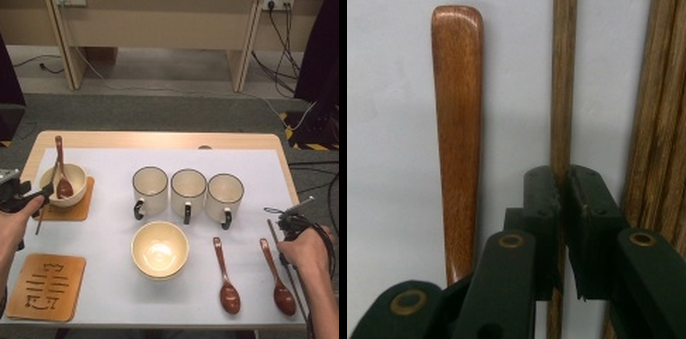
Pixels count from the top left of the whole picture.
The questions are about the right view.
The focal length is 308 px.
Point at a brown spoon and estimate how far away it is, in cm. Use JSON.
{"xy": [457, 115], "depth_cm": 9.7}
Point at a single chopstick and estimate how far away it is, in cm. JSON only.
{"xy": [561, 85], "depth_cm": 9.9}
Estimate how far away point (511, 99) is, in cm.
10.3
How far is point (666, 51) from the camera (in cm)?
9.5
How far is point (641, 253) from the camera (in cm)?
6.5
